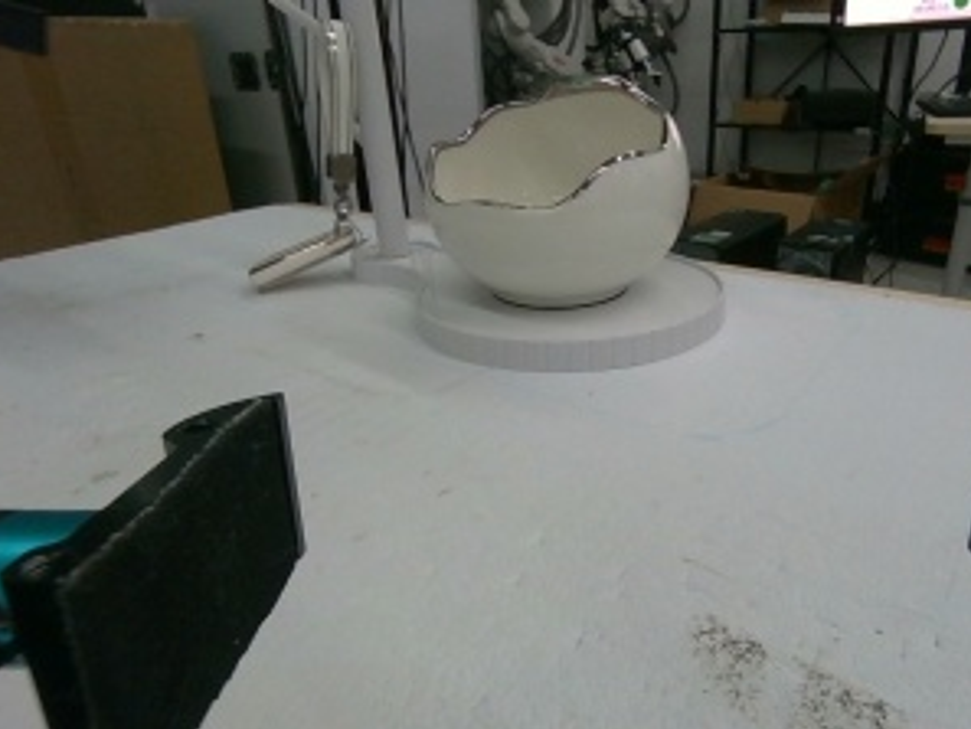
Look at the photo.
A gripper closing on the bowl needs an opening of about 12 centimetres.
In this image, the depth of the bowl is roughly 32 centimetres.
